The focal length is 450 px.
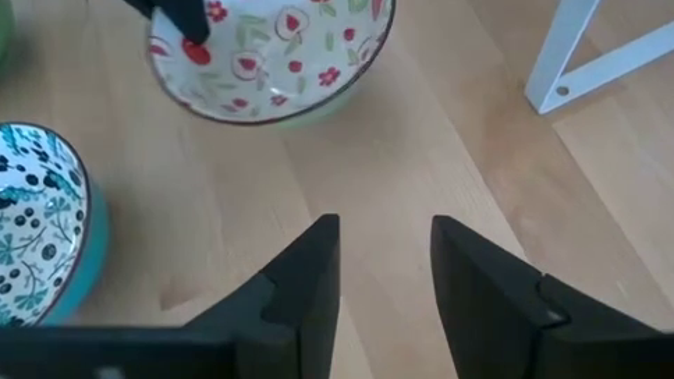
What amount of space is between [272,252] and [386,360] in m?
0.080

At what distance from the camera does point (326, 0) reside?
250mm

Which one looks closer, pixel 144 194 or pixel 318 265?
pixel 318 265

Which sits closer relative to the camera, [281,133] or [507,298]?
[507,298]

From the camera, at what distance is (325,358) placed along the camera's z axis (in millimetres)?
79

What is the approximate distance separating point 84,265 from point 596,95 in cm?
27.9

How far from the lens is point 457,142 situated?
0.819 feet

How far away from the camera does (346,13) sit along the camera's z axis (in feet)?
0.802

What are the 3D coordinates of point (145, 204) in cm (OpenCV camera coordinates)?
(-11.4, 0.8, 27.1)

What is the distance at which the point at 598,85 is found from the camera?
0.807 feet

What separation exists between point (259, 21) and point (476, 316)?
22.5 cm

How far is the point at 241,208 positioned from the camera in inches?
10.22

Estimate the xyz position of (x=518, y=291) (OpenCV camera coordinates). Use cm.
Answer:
(2.7, 1.5, 6.8)

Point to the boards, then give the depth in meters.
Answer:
[460, 181], 0.242 meters

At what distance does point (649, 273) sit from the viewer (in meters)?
0.212

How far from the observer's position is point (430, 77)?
0.266m

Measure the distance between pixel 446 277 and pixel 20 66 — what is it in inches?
14.13
